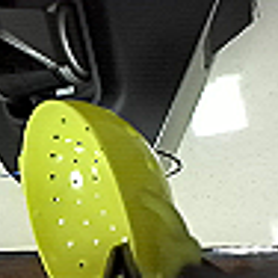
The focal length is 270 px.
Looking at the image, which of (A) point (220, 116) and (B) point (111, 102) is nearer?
(B) point (111, 102)

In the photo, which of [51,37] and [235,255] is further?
[235,255]

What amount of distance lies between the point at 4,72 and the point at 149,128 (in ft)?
0.719

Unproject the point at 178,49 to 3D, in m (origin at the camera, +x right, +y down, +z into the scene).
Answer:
(0.056, -0.129, 0.389)

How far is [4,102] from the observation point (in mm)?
486

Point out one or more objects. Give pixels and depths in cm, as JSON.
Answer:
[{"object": "yellow-green bowl", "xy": [90, 193], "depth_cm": 20.8}]

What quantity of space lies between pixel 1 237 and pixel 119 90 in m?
1.030

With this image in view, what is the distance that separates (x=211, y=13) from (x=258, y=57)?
341mm

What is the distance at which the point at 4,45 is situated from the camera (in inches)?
12.54

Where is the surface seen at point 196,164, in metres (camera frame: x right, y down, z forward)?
(0.160, 0.071, 0.770)

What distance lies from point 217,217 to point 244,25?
1.771 feet

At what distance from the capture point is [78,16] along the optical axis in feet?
1.289

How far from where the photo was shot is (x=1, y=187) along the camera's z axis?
102.8 cm

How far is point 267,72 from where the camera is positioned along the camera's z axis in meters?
0.661

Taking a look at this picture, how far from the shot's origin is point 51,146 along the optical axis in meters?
0.206

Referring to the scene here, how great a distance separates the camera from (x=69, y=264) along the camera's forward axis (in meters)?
0.198

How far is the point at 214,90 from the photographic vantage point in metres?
0.704

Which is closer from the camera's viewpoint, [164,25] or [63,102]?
[63,102]
